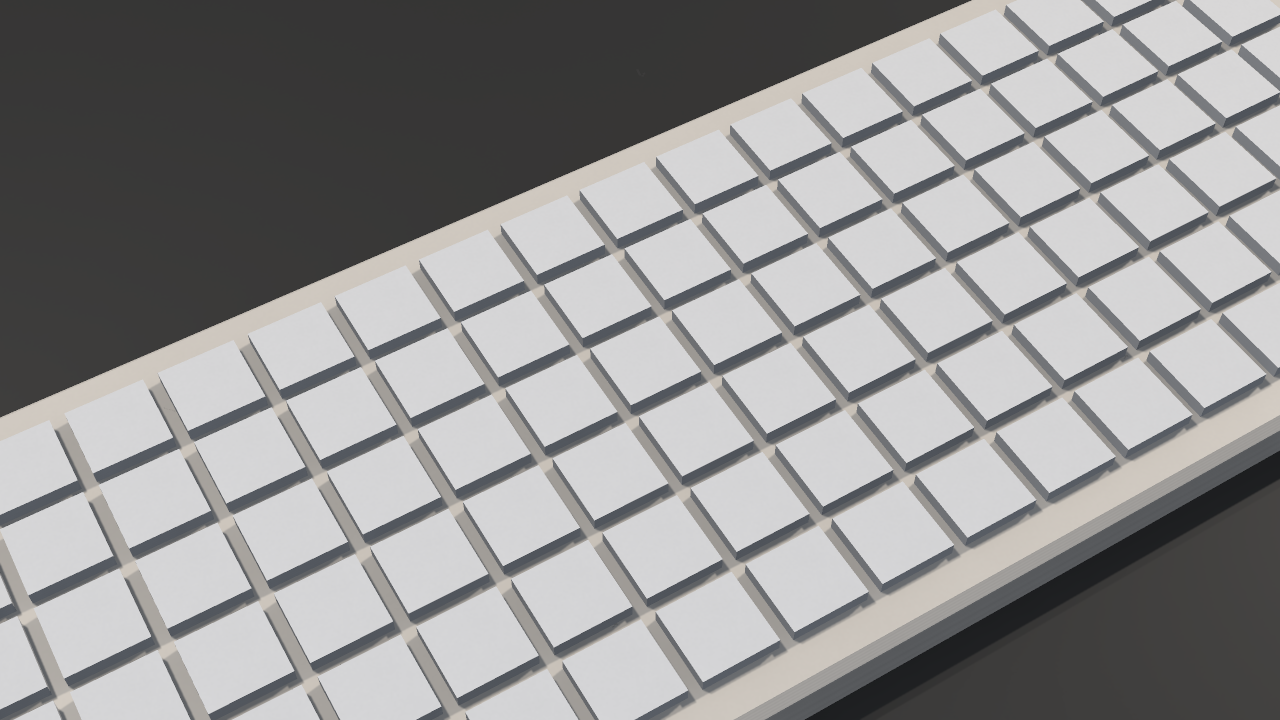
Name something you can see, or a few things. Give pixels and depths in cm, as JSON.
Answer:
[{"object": "keyboard", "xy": [690, 402], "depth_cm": 33.5}]

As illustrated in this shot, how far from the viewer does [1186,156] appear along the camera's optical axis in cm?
37.4

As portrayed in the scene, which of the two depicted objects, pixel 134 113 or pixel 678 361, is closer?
pixel 678 361

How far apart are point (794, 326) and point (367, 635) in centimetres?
10.5

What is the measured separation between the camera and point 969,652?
322 mm

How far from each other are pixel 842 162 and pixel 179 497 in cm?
15.5

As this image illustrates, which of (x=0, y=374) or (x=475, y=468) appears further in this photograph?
(x=0, y=374)

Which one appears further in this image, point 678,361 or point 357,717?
point 678,361

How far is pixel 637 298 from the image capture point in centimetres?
35.1

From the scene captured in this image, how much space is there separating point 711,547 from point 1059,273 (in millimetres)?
100

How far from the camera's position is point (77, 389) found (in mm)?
341

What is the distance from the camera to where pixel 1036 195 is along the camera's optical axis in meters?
0.368

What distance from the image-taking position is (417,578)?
1.024 ft

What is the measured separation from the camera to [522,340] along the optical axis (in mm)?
345

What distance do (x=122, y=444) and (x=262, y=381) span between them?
2.9cm

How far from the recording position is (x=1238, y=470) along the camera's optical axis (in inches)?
13.46

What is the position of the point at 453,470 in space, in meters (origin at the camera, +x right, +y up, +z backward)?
(-0.035, -0.021, -0.326)

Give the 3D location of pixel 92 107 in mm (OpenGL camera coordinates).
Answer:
(-129, 59, -407)
